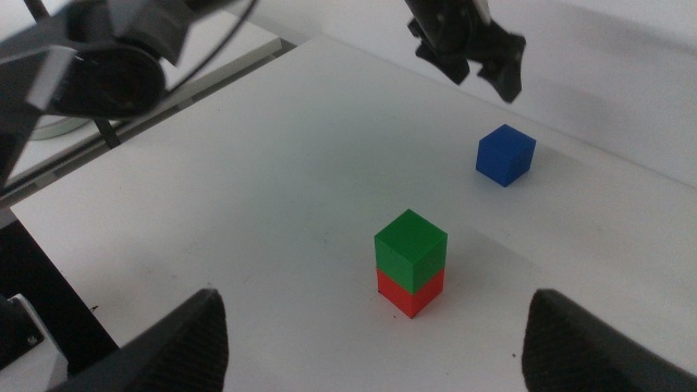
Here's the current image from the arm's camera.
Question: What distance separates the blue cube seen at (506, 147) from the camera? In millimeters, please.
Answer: The camera is 615 mm from the blue cube seen at (506, 147).

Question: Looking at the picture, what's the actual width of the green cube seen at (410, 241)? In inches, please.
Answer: Looks like 2.6 in.

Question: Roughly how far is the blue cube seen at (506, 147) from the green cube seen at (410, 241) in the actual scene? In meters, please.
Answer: 0.237 m

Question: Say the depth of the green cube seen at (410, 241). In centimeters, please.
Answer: It's about 45.6 cm away.

